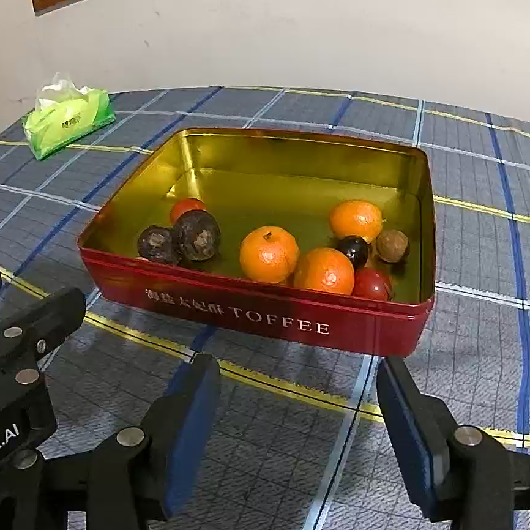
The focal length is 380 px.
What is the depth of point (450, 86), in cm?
57.8
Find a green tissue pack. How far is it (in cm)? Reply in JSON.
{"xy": [67, 112], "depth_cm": 42.5}
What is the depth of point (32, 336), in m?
0.100
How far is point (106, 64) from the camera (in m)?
0.694
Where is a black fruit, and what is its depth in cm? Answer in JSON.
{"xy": [196, 228], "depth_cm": 26.0}
